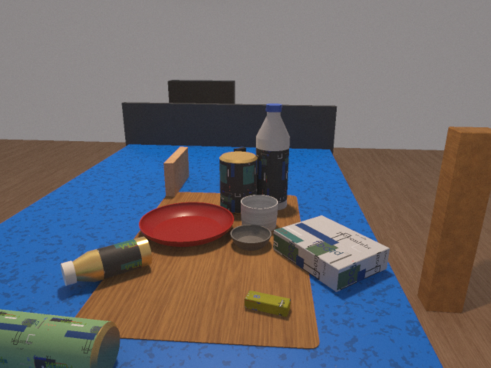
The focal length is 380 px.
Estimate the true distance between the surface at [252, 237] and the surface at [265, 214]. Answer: 4.5 cm
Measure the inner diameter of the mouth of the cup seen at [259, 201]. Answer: 6.4 cm
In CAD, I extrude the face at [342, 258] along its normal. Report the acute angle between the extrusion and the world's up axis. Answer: 0 deg
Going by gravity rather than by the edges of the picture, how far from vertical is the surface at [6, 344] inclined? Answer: 34 deg
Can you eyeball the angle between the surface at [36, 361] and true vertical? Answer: 7 deg
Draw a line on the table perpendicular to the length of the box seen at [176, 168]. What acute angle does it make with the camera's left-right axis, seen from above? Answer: 4 deg
